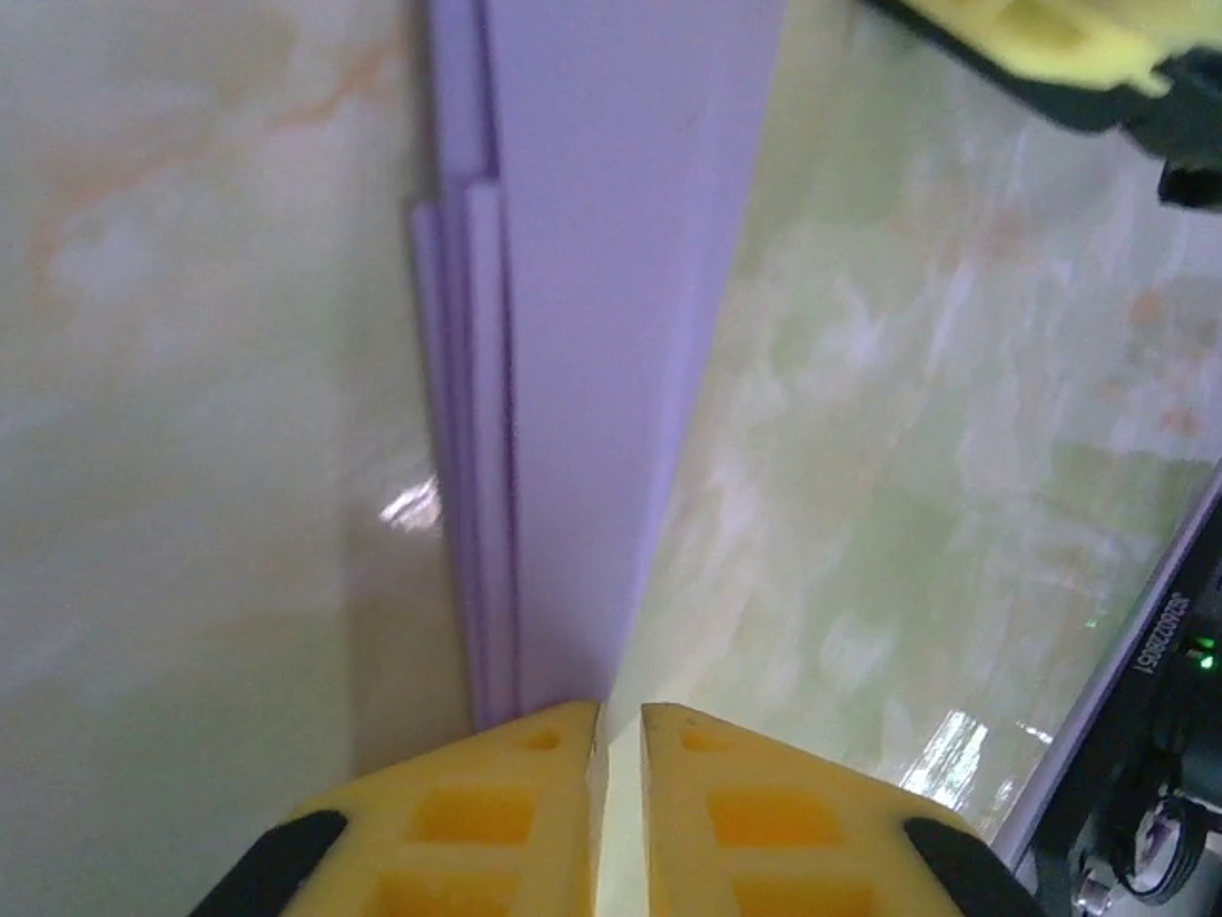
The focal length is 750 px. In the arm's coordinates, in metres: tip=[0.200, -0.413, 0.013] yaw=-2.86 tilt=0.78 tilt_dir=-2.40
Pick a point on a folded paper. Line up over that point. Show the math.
Folded paper: pixel (592, 287)
Going straight down, the gripper lands at: (612, 688)
Error right in the picture ≈ -0.008 m
Error up in the picture ≈ 0.050 m
Picture right, in the arm's axes = (cos(yaw), sin(yaw)) = (cos(-2.86), sin(-2.86)) = (-0.961, -0.278)
Picture up, in the arm's axes = (-sin(yaw), cos(yaw)) = (0.278, -0.961)
Move = error right × picture right + error up × picture up = -0.008 × (-0.961, -0.278) + 0.050 × (0.278, -0.961) = (0.022, -0.046) m
Target = tip + move = (0.200, -0.413) + (0.022, -0.046) = (0.222, -0.459) m
Length of the move = √(0.022² + (-0.046)²) = 0.051 m
Lined up before the move (within 0.02 m)? 0.051 ≥ 0.02, so no
